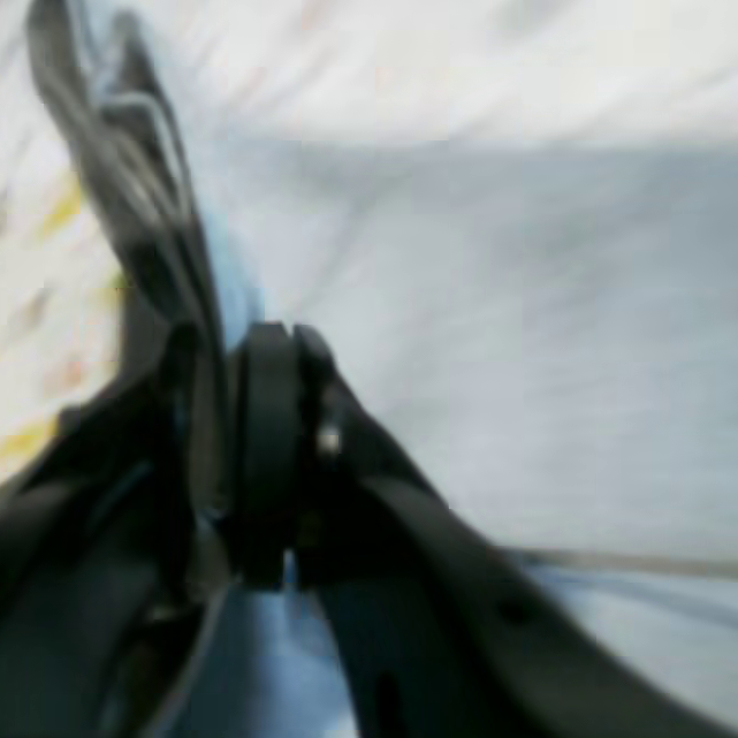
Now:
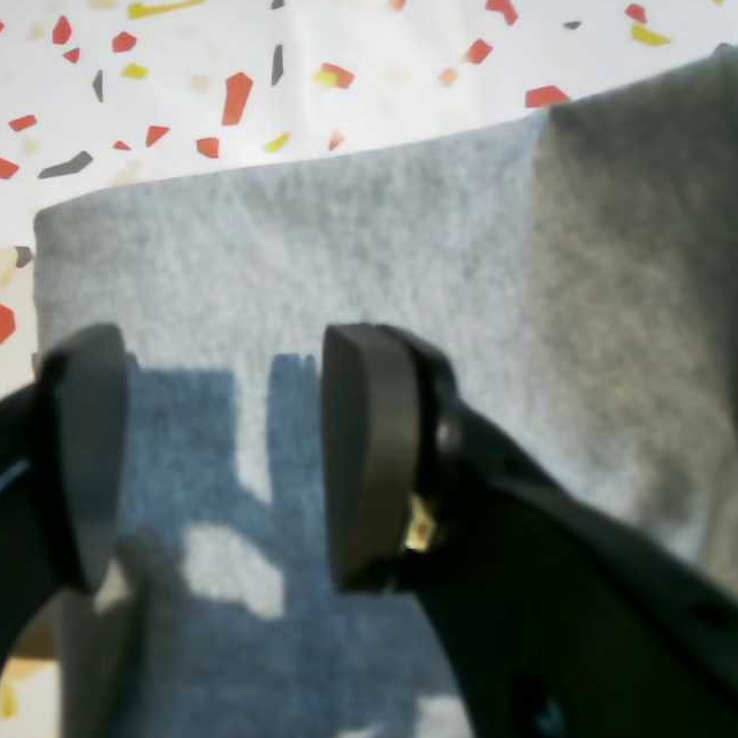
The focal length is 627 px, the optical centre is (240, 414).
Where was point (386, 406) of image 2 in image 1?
moved
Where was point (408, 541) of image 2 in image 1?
on the gripper
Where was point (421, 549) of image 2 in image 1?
on the gripper
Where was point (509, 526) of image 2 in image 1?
on the gripper
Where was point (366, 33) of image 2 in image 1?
out of view
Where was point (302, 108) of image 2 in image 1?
out of view
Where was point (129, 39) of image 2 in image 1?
out of view
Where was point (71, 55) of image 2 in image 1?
out of view
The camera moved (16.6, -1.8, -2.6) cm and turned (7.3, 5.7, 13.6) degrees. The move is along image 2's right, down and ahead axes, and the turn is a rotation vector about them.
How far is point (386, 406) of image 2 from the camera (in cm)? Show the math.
Match in image 1: it moved, so can't triangulate
Depth ≈ 8.4 cm
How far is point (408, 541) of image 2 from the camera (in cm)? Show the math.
Match in image 1: it moves with the camera, so can't triangulate
Depth ≈ 8.7 cm
